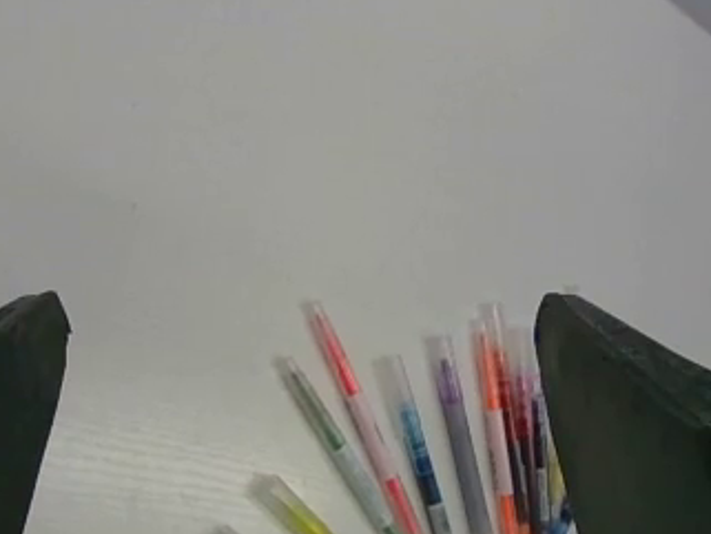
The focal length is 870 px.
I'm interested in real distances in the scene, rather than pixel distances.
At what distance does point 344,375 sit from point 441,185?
0.481ft

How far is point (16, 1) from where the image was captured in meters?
0.385

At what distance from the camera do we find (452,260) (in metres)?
0.526

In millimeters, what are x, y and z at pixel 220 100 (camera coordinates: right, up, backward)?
(-70, 86, -445)

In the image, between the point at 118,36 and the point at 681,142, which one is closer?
the point at 118,36

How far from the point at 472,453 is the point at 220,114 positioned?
0.768 feet

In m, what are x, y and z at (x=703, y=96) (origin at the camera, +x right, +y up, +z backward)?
(0.311, 0.153, -0.772)

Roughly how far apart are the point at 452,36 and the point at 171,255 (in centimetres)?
26.9

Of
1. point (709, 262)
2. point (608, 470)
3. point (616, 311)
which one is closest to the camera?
point (608, 470)

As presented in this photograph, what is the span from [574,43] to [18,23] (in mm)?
431

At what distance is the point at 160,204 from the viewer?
1.347ft

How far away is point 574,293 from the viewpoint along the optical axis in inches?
23.07

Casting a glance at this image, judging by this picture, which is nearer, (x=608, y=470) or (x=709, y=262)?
(x=608, y=470)

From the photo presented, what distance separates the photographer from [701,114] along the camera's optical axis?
762mm

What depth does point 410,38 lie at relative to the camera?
0.546m

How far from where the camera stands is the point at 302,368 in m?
0.442

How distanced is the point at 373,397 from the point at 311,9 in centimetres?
22.4

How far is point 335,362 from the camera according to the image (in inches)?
17.84

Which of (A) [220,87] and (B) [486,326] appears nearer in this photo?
(A) [220,87]

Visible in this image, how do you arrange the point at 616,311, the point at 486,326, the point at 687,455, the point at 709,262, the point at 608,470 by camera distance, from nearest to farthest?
the point at 687,455 → the point at 608,470 → the point at 486,326 → the point at 616,311 → the point at 709,262

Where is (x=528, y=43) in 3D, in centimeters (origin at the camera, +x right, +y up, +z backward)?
(12.5, 16.3, -62.5)

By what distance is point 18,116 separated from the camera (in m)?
0.375

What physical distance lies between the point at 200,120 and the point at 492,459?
0.837ft
